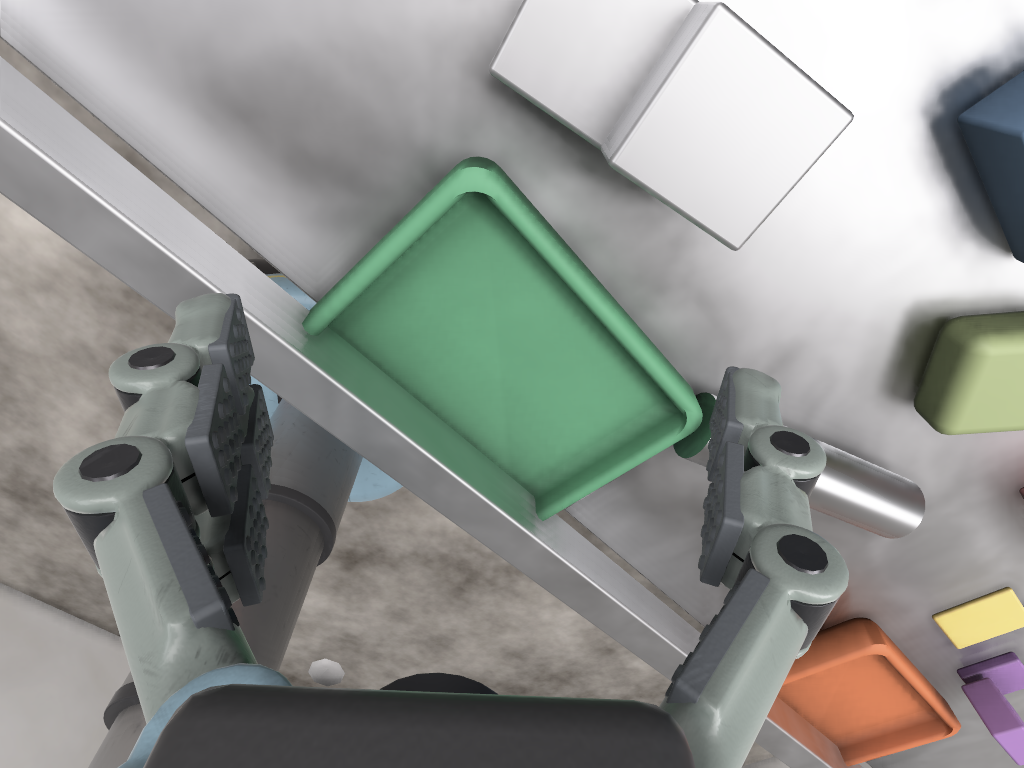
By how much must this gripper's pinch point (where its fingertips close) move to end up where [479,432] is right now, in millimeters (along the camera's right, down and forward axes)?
(-11, 25, 141)

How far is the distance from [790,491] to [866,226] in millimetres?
179

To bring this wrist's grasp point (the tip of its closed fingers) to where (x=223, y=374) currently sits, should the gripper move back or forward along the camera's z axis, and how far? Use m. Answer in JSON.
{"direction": "back", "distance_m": 0.039}

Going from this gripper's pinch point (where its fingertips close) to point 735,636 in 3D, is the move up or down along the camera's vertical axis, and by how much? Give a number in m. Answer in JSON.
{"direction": "down", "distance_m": 0.036}

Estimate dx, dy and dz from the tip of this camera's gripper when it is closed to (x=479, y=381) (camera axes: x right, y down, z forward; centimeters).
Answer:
(-1.0, -0.1, 12.3)

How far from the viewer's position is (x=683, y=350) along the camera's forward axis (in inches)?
10.51

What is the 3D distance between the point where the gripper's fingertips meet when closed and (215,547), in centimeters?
7.2

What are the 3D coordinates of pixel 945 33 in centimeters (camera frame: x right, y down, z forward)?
(15.1, -12.2, 19.4)

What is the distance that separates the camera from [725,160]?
0.563ft

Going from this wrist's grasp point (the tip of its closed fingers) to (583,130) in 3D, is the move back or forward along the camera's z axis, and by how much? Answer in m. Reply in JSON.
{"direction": "forward", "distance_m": 0.042}

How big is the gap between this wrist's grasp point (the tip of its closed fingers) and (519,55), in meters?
0.108

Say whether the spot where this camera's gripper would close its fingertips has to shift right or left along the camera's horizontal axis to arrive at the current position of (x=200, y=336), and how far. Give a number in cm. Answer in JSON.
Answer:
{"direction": "left", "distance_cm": 5.8}

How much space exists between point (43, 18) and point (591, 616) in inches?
14.10

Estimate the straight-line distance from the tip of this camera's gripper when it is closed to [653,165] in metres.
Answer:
0.088

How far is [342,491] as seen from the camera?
80.9cm

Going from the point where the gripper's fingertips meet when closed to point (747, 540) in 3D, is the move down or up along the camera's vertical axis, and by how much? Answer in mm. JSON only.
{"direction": "down", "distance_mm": 28}

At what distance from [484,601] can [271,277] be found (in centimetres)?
124.3

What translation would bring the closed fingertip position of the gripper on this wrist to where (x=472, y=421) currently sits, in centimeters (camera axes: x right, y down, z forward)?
(-1.4, 1.9, 13.7)

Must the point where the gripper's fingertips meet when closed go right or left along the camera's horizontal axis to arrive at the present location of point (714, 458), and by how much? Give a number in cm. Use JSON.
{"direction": "right", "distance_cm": 5.2}

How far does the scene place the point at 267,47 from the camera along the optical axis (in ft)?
0.652
